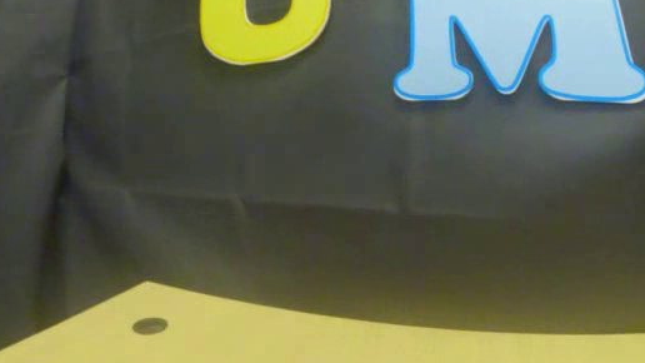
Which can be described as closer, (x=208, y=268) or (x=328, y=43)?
(x=328, y=43)

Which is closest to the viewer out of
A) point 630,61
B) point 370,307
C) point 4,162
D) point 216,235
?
point 630,61

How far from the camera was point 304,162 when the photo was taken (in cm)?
60.1

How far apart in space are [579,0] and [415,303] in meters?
0.509

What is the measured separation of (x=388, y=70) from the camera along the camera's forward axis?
0.534 metres

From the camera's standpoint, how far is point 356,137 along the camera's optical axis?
1.840 ft

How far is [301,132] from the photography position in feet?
1.966

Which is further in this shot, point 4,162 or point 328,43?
point 4,162

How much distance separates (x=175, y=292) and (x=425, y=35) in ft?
2.068

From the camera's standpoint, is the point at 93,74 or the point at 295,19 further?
the point at 93,74

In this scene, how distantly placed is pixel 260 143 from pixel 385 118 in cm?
20.3

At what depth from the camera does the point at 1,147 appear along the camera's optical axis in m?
0.792

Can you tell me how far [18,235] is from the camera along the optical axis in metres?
0.806

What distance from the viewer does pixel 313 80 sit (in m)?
0.586

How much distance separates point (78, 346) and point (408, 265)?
488mm

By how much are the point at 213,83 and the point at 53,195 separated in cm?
52.2

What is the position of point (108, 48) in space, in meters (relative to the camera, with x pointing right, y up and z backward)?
(-0.473, 0.357, -0.795)

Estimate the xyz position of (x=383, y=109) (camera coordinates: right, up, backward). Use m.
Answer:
(0.080, 0.111, -0.541)

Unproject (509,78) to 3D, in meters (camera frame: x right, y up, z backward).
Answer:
(0.224, 0.151, -0.457)

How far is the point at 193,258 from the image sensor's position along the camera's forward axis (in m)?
0.722

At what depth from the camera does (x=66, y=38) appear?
815 mm

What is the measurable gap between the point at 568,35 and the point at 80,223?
1.002 m

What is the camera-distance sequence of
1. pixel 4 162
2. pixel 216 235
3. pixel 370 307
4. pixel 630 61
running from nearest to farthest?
1. pixel 630 61
2. pixel 370 307
3. pixel 216 235
4. pixel 4 162
